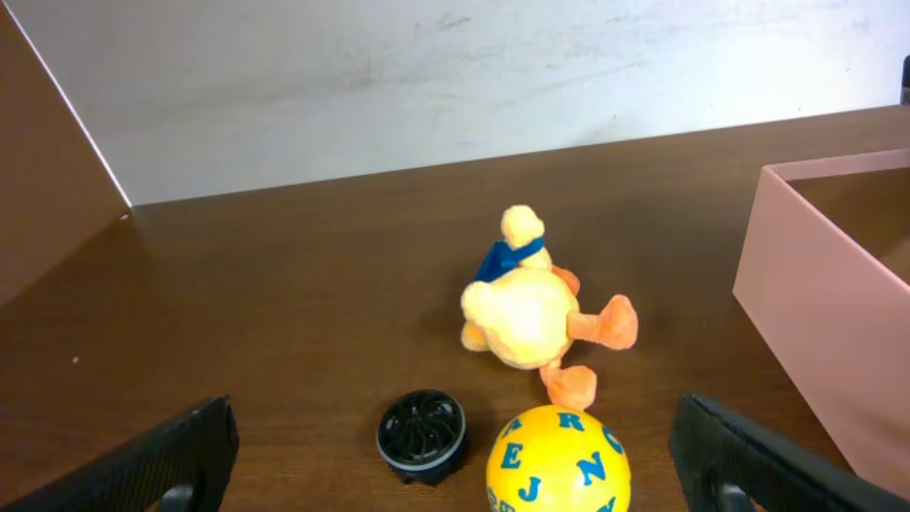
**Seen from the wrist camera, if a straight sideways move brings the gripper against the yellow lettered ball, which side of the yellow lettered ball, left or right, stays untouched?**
Right

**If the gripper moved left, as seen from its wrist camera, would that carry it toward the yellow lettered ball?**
No

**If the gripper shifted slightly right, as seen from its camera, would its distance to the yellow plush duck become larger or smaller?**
Smaller

